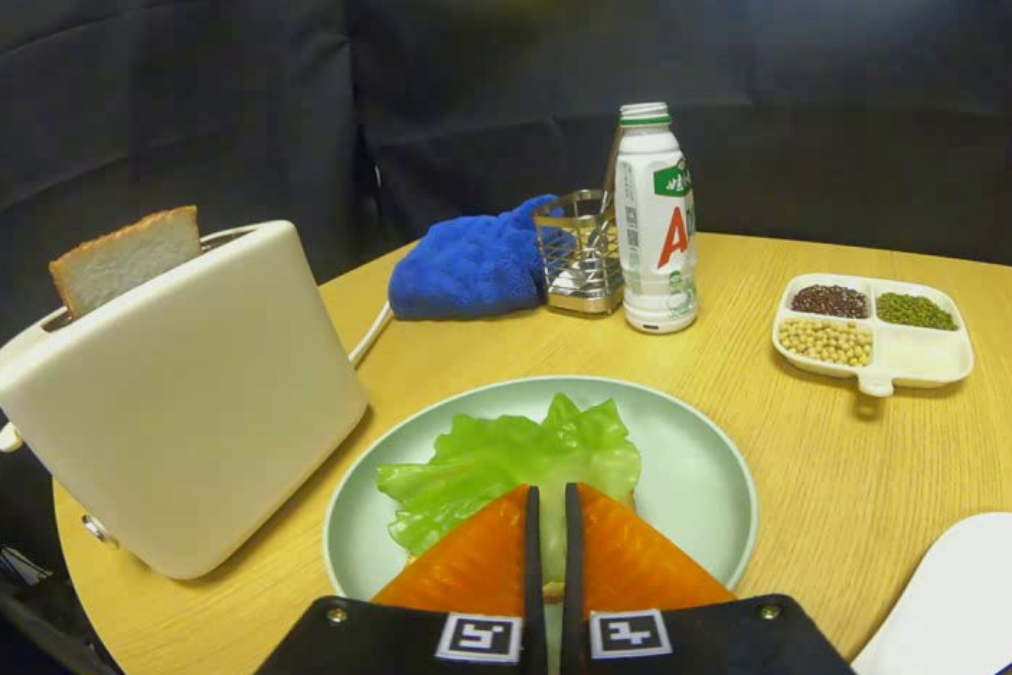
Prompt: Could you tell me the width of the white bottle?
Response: 59 mm

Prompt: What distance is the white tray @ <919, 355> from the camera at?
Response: 262 mm

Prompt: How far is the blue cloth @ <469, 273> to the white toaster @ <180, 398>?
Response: 307 mm

